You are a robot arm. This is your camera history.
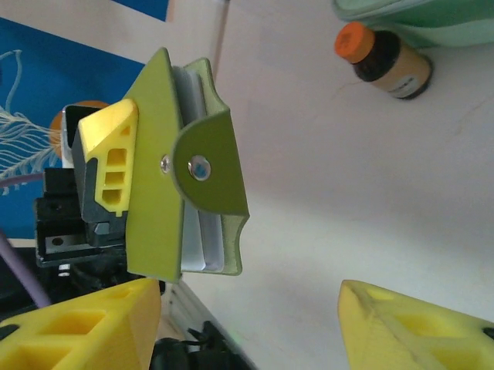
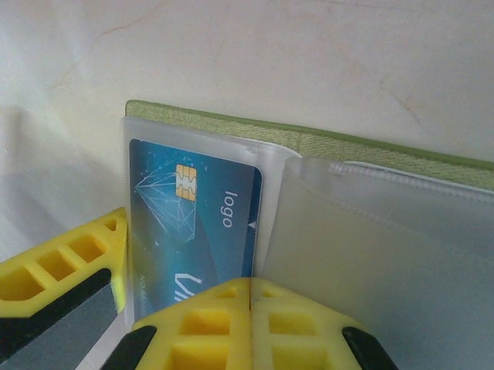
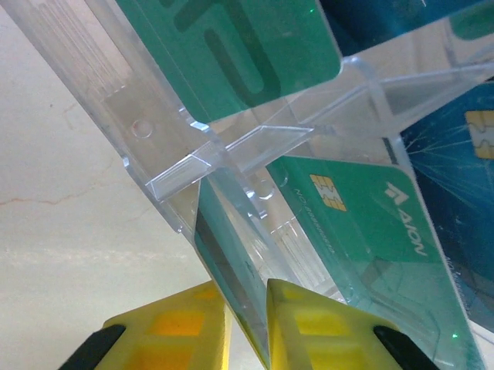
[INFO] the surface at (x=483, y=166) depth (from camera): 6 centimetres
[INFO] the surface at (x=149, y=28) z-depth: 7 centimetres
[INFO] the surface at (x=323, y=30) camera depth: 5 centimetres
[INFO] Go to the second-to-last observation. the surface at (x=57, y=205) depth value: 17 centimetres
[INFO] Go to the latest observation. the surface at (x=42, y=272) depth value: 12 centimetres
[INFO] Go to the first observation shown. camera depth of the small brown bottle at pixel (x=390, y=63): 25 centimetres
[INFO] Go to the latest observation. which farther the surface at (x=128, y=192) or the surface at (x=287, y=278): The surface at (x=287, y=278)
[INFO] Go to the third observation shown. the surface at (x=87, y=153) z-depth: 11 centimetres
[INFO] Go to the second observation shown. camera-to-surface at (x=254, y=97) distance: 9 centimetres
